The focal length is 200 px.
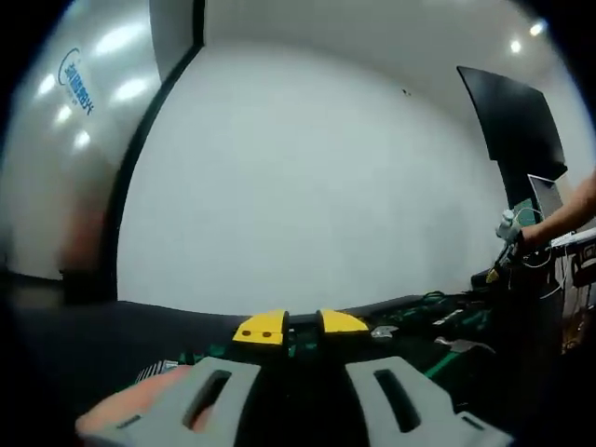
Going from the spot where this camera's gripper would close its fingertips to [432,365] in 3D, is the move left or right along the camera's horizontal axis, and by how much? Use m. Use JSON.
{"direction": "right", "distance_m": 0.134}

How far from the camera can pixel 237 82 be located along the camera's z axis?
801 mm

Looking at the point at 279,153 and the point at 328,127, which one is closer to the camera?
the point at 279,153

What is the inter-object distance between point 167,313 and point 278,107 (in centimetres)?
94.3

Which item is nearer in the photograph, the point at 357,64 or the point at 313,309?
the point at 313,309

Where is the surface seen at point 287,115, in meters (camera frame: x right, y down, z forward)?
(-0.068, -0.507, 0.824)

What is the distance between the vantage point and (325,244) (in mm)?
721

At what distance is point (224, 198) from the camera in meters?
0.65

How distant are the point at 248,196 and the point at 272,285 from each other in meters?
0.32

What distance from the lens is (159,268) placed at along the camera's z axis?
525 millimetres

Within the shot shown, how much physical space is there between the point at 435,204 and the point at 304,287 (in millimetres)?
926

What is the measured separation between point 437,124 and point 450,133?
9.12 inches

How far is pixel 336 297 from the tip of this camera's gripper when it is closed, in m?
0.62

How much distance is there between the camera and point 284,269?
0.66 meters

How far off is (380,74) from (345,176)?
1.28 meters

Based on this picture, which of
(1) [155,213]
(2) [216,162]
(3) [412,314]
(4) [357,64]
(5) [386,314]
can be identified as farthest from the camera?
(4) [357,64]

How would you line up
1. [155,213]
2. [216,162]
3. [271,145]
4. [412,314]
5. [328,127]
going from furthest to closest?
[328,127] > [271,145] > [216,162] > [155,213] > [412,314]

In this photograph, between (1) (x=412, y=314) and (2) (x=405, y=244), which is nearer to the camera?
(1) (x=412, y=314)

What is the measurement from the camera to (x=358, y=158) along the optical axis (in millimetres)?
879

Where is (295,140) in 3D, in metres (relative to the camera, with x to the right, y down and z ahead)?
(-0.026, -0.359, 0.800)

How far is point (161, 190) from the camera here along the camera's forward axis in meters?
0.58

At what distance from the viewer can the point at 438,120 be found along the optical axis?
4.424ft

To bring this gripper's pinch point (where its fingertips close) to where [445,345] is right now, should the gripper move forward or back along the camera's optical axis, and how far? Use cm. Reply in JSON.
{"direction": "forward", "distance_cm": 3.2}

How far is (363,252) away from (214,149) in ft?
2.37

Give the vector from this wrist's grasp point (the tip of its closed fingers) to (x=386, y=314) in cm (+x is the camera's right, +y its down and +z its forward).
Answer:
(20.2, 16.5, 27.6)

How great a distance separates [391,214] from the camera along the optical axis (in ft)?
2.80

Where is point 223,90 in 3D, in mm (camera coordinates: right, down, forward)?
(-393, -661, 764)
